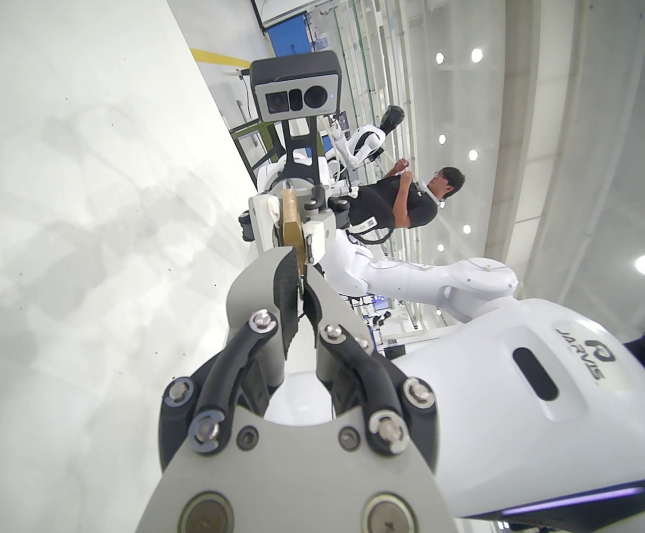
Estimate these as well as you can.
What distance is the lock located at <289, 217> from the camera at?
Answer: 12.7 cm.
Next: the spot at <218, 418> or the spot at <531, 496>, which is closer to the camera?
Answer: The spot at <218, 418>.
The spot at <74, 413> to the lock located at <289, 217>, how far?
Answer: 21.5 cm.
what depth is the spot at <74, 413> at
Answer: 16.5 cm.
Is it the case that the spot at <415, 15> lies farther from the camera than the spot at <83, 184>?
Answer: Yes.
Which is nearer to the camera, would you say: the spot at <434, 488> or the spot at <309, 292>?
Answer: The spot at <434, 488>.
